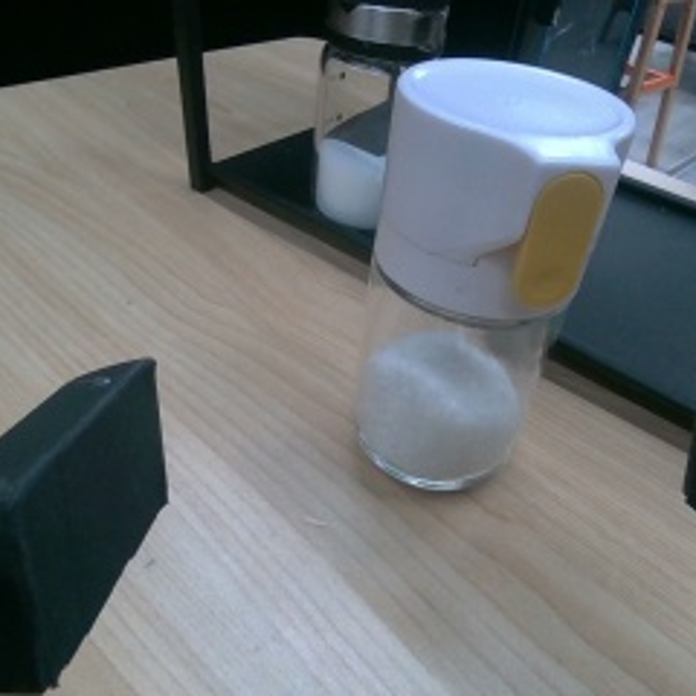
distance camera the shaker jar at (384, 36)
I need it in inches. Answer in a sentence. Looking through the camera, the shaker jar at (384, 36) is about 10.6 in away.
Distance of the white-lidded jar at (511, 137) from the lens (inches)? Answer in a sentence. The z-distance from the camera to the white-lidded jar at (511, 137) is 5.2 in.
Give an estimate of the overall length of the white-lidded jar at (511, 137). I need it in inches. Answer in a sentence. From one end to the other, the white-lidded jar at (511, 137) is roughly 5.1 in.
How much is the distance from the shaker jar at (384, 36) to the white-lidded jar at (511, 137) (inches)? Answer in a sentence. The actual distance between the shaker jar at (384, 36) and the white-lidded jar at (511, 137) is close to 6.5 in.
